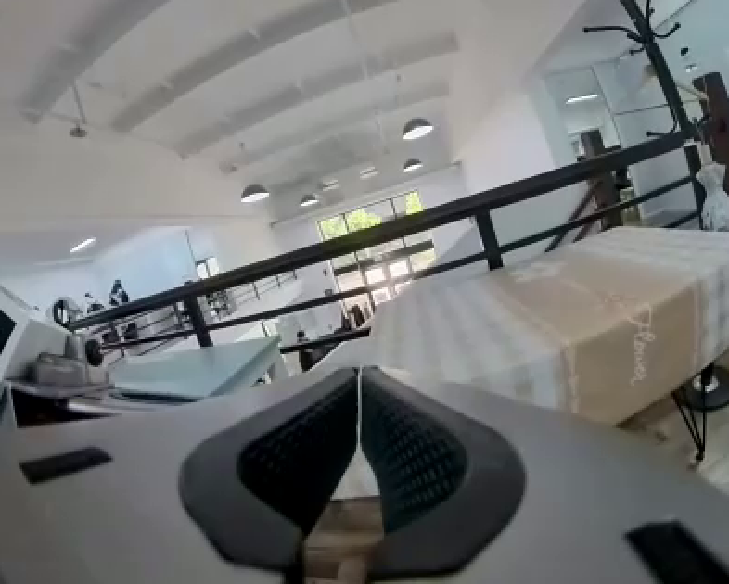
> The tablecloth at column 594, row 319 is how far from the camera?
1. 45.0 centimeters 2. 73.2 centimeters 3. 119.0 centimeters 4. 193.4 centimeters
1
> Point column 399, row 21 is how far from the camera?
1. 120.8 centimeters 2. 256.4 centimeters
2
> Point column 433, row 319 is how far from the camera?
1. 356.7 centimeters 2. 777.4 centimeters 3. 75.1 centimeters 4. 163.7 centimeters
3
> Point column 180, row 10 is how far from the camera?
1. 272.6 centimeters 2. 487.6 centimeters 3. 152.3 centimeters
3
